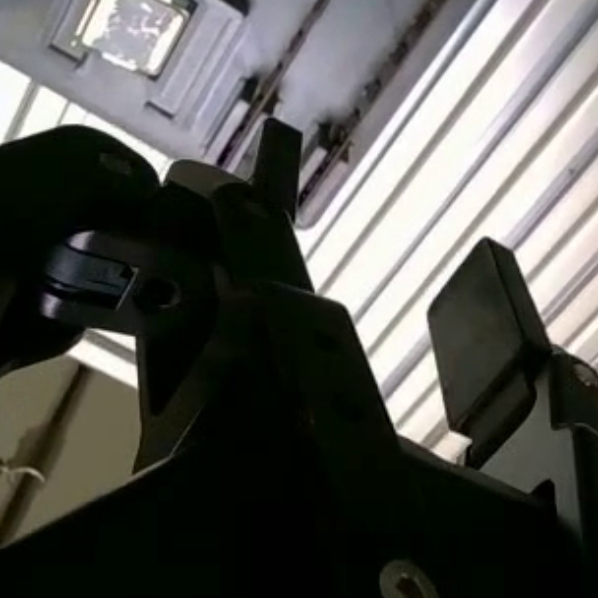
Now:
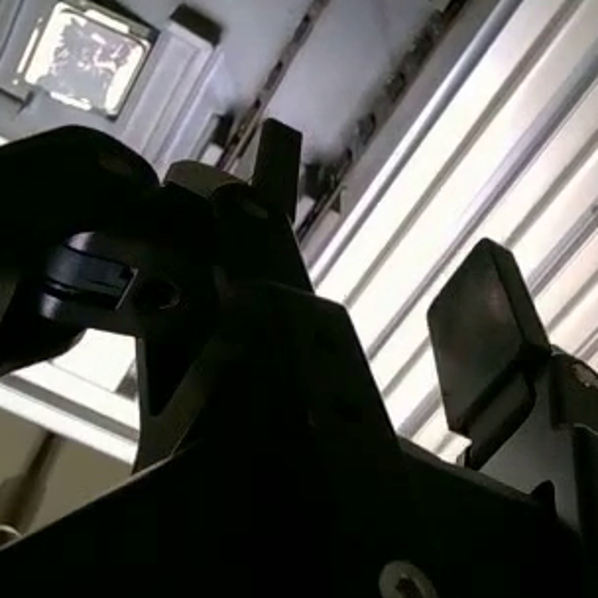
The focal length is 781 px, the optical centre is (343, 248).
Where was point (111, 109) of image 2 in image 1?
[153, 69]
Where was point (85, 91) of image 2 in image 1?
[132, 53]
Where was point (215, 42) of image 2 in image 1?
[245, 13]
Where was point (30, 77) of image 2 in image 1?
[86, 40]
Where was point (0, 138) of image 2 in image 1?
[55, 95]
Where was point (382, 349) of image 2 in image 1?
[382, 293]
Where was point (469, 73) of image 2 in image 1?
[462, 45]
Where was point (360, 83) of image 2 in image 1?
[369, 52]
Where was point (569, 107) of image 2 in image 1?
[548, 77]
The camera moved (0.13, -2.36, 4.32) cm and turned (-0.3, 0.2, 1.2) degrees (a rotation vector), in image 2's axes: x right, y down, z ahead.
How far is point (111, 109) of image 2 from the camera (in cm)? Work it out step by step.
Match in image 1: (153, 69)
Lens distortion: small
Without the rotation = (153, 69) rotated by (0.3, -0.2, -1.2) degrees = (146, 69)
Disparity in y = 69 - 109 = -40 px
Pixels from centre = 69 - 248 = -179 px
Depth = (focal length · move down - pixels from centre · move ahead) / disparity = (781 · (-2.36) - (-179) · 4.32) / (-40) = (-1843.16 - (-773.28)) / (-40) = -1069.88 / (-40) = 26.7 cm
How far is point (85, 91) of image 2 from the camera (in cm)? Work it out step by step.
Match in image 1: (132, 53)
Lens distortion: small
Without the rotation = (132, 53) rotated by (0.3, -0.2, -1.2) degrees = (125, 53)
Disparity in x = 125 - 85 = 40 px
Pixels from centre = 125 - 343 = -218 px
Depth = (focal length · move right - pixels from centre · move ahead) / disparity = (781 · 0.13 - (-218) · 4.32) / 40 = (101.53 - (-941.76)) / 40 = 1043.29 / 40 = 26.1 cm
